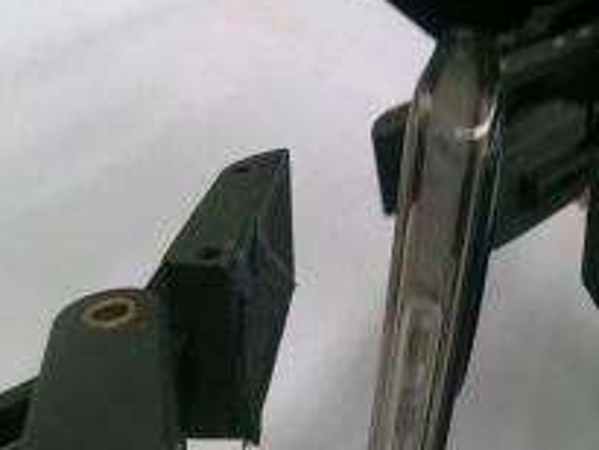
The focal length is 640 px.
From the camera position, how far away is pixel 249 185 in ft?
0.32

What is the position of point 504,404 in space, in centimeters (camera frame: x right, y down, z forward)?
(9.5, 8.4, 29.0)

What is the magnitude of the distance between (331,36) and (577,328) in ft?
0.77

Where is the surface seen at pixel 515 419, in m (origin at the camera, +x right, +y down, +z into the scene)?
(0.100, 0.090, 0.288)

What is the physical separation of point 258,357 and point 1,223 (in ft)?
0.61

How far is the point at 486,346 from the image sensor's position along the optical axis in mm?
306

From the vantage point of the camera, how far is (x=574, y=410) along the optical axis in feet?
1.00

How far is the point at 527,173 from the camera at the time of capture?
12.8cm

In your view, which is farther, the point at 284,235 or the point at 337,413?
the point at 337,413

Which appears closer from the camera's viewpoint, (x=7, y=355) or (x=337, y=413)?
(x=7, y=355)

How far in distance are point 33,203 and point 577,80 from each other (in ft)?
0.66

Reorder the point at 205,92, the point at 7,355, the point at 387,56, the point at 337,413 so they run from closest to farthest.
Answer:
the point at 7,355, the point at 337,413, the point at 205,92, the point at 387,56

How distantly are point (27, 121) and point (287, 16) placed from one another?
0.19 metres

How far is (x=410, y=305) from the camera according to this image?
0.08m

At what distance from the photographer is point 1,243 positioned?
239mm

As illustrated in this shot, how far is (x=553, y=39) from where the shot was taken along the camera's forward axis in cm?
17.5

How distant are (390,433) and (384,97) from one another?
325 millimetres

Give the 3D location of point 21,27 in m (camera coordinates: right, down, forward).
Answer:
(-0.126, -0.091, 0.302)

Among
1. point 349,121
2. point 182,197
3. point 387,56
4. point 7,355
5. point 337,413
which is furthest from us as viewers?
point 387,56

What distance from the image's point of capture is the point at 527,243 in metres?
0.36

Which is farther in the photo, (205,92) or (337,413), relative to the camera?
(205,92)

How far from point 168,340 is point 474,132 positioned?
0.04 m

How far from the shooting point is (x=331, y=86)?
37.7 cm
